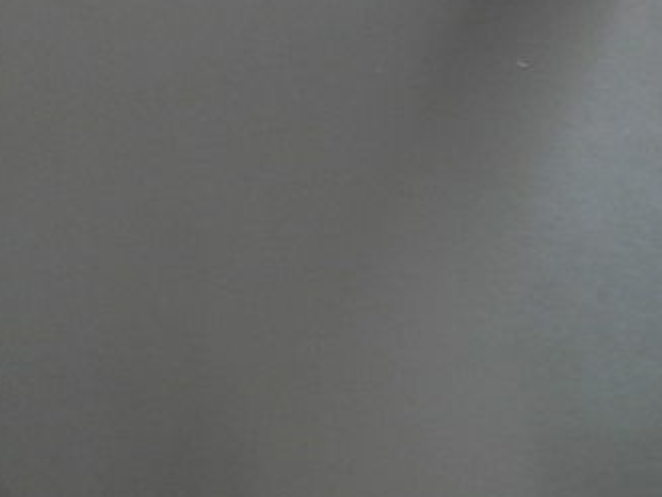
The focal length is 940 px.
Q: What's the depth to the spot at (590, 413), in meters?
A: 0.383
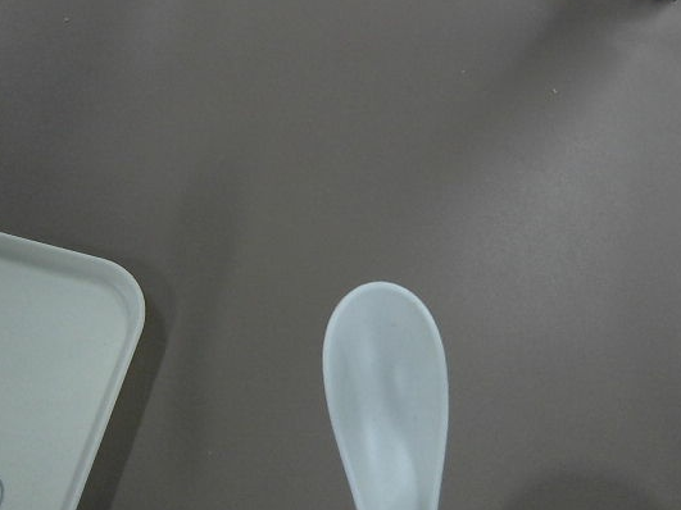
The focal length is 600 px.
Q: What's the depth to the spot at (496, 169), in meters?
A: 0.415
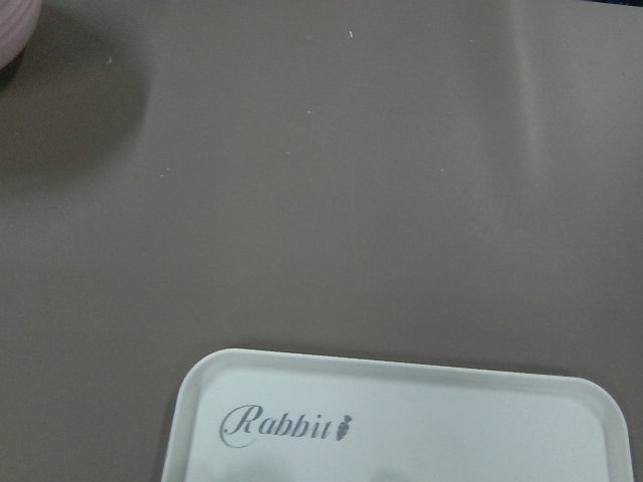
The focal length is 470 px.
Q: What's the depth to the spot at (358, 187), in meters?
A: 0.381
